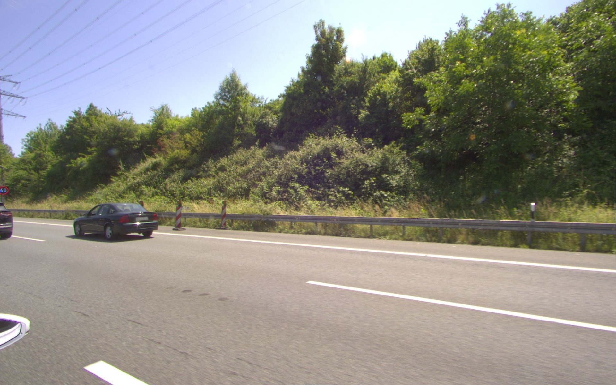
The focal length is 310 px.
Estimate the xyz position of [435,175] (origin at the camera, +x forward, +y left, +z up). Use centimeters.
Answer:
(1750, -708, 122)

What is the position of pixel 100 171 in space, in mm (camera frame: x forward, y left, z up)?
(37345, 24695, 3091)

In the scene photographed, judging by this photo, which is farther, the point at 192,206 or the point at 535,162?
the point at 192,206

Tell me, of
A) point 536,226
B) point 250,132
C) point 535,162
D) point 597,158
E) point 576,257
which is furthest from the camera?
point 250,132

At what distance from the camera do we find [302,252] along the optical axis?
9147 millimetres

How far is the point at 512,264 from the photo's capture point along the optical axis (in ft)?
24.2

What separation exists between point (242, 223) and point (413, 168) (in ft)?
30.5

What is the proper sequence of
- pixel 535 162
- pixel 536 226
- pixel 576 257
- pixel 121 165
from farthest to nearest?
pixel 121 165 → pixel 535 162 → pixel 536 226 → pixel 576 257

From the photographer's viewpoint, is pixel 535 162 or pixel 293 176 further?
pixel 293 176

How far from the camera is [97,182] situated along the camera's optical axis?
1489 inches

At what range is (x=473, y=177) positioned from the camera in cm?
1572

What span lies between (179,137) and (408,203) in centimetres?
2830

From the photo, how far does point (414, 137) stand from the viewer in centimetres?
2015

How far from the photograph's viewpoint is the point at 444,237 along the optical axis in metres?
11.5

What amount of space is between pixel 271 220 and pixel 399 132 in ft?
34.4

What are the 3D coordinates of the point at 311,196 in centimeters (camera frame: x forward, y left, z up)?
(1851, -15, 12)

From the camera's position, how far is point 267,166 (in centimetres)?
2334

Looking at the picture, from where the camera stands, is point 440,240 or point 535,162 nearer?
point 440,240

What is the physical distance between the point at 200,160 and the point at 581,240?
27779mm

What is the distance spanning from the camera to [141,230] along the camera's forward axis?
11.9m

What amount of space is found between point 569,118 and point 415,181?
6982 mm

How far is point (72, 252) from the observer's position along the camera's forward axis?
927cm

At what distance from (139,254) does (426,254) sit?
800 centimetres
